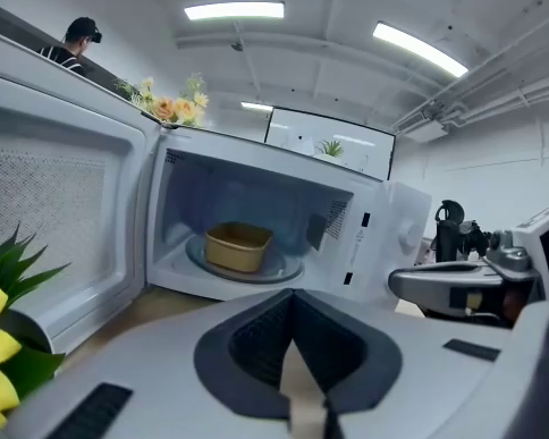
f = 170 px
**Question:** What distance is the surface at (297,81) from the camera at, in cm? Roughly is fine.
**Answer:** Maybe 305 centimetres.

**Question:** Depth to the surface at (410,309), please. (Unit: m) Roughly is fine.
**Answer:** About 0.31 metres from the camera.

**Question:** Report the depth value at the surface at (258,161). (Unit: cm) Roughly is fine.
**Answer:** Estimated at 21 centimetres.

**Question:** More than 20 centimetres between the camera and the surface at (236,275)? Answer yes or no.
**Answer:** yes

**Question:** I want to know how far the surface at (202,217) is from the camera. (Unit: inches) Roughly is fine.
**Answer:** Somewhere near 18 inches.

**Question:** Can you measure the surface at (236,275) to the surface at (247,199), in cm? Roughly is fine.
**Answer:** About 25 centimetres.

